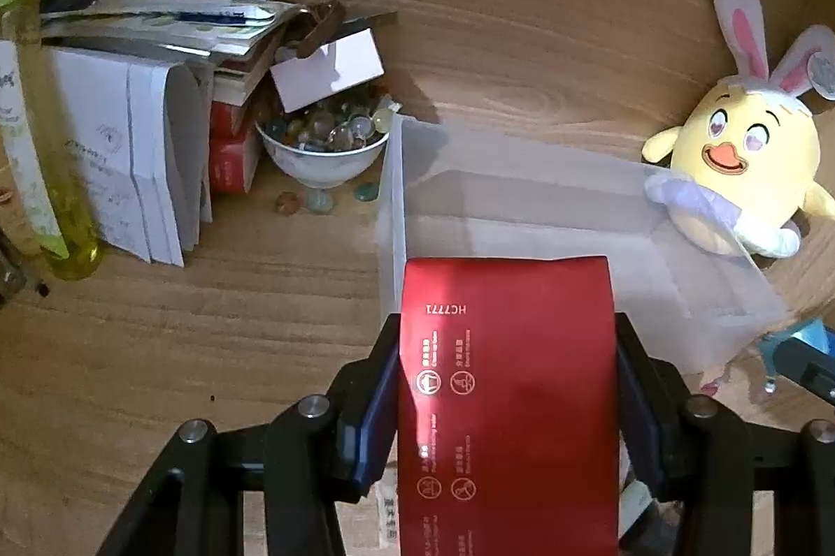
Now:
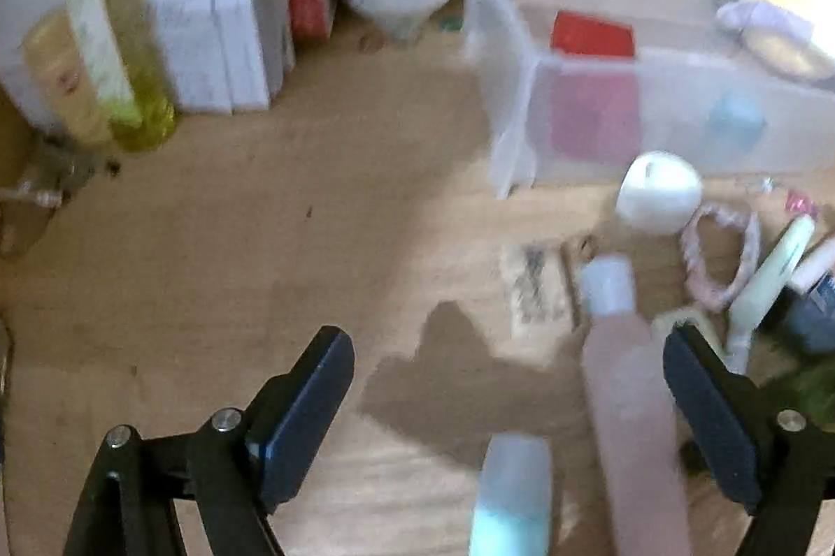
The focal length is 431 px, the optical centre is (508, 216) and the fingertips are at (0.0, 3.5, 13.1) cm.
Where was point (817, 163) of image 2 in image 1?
[719, 354]
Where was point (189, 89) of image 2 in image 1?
[112, 230]
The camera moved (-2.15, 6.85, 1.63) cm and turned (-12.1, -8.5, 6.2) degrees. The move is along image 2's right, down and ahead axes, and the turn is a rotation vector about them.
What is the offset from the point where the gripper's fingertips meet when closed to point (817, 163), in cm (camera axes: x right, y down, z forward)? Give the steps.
In image 1: (719, 354)
Lens distortion: too large to triangulate
Depth by eye ~ 25.3 cm
Right of the camera ~ 22.5 cm
Down from the camera ~ -3.9 cm
Offset = (right, down, depth) - fingertips = (22.5, -3.9, 25.3) - (0.0, 3.5, 13.1) = (22.5, -7.4, 12.2) cm
Between the fingers? no
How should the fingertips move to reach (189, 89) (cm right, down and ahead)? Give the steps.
In image 1: (112, 230)
Lens distortion: too large to triangulate
Depth by eye ~ 20.3 cm
Right of the camera ~ -19.7 cm
Down from the camera ~ -7.8 cm
Offset = (right, down, depth) - fingertips = (-19.7, -7.8, 20.3) - (0.0, 3.5, 13.1) = (-19.7, -11.3, 7.2) cm
Between the fingers? no
